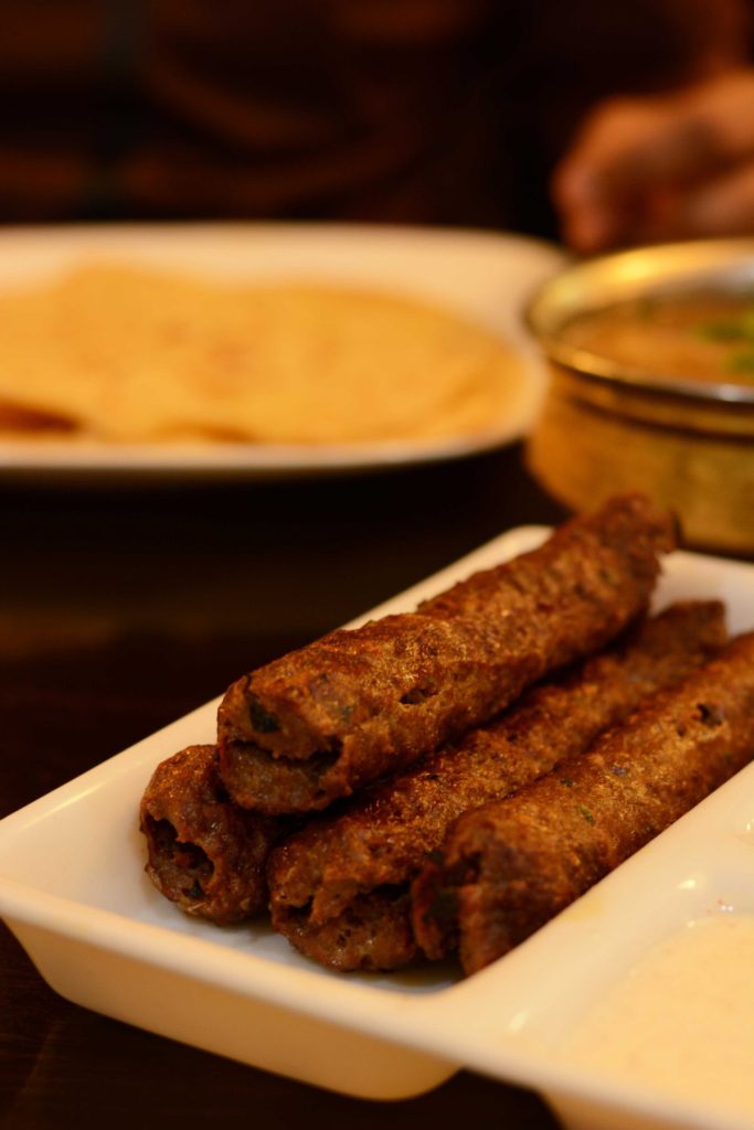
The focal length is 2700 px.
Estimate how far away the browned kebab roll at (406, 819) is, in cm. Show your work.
Edges: (270, 917), (727, 635)
Real size ≈ 9.9 cm
Size in the image = √((727 − 270)² + (917 − 635)²) = 537 px
Depth = focal length × real size ÷ size in the image = 2700 × 9.9 ÷ 537 = 49.8 cm
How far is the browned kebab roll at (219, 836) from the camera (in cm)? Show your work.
Edges: (210, 744), (211, 924)
Real size ≈ 3.4 cm
Size in the image = √((211 − 210)² + (924 − 744)²) = 180 px
Depth = focal length × real size ÷ size in the image = 2700 × 3.4 ÷ 180 = 51.0 cm
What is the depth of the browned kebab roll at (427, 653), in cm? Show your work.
Edges: (219, 771), (674, 544)
Real size ≈ 9.7 cm
Size in the image = √((674 − 219)² + (771 − 544)²) = 508 px
Depth = focal length × real size ÷ size in the image = 2700 × 9.7 ÷ 508 = 51.6 cm
